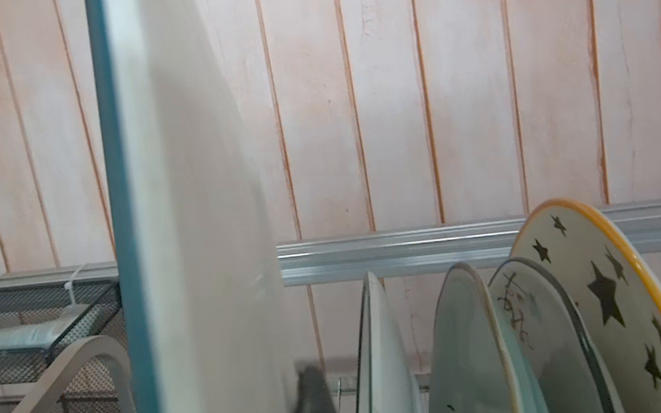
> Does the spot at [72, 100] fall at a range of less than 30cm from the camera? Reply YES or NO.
NO
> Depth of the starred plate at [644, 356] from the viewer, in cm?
About 19.2cm.
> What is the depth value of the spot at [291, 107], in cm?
The spot at [291, 107] sits about 47.3cm away.
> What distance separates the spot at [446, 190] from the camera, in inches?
Approximately 19.3in.
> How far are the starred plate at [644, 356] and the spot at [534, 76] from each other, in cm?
30.7cm
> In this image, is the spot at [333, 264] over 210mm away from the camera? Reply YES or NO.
YES
